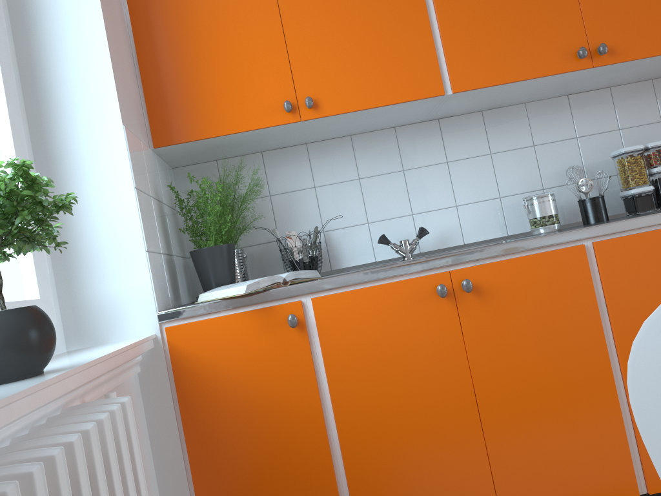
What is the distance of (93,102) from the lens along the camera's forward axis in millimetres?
1660

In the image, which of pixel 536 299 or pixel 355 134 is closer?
pixel 536 299

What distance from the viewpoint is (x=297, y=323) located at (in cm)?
164

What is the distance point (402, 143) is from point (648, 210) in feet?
3.19

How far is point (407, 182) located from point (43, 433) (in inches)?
69.6

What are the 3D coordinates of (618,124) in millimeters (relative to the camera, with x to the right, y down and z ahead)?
(1283, -491, 2409)

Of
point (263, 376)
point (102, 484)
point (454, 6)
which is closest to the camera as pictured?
point (102, 484)

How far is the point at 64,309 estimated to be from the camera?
5.32 feet

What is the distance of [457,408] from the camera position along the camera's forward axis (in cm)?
165

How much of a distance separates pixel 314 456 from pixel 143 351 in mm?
565

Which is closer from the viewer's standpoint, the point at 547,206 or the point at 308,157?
the point at 547,206

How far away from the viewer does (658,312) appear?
0.29 m

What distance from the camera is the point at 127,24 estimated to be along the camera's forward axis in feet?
6.58

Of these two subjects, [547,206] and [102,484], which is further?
[547,206]

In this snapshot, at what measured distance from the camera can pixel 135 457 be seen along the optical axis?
106cm

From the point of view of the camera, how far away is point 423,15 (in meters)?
2.03

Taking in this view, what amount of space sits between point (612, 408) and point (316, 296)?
0.92m

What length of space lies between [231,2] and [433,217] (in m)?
1.13

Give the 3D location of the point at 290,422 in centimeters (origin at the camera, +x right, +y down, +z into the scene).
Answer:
(-6, 51, 163)

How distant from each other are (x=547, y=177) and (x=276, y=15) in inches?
50.3

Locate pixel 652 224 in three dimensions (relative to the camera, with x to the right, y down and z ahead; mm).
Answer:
(1009, -51, 1700)

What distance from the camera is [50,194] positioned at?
1640 millimetres

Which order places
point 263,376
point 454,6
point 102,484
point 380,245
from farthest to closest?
1. point 380,245
2. point 454,6
3. point 263,376
4. point 102,484
